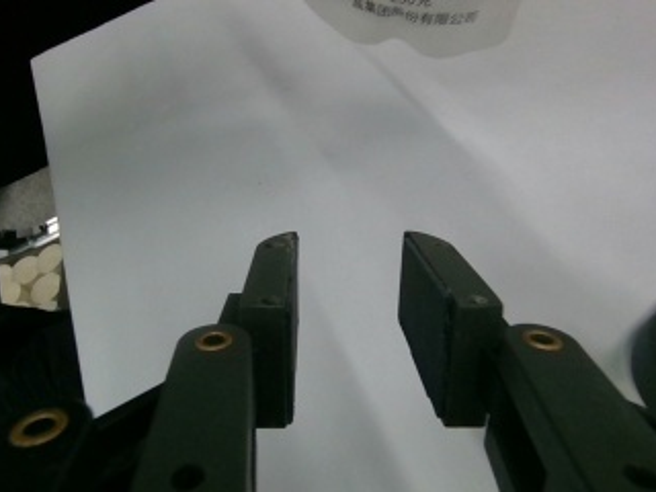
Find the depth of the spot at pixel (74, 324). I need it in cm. 21.5
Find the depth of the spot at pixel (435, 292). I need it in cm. 8.1
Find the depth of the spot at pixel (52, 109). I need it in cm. 32.1
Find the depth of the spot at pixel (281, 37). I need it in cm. 31.5
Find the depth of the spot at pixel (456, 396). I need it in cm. 7.7
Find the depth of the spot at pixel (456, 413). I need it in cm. 7.8
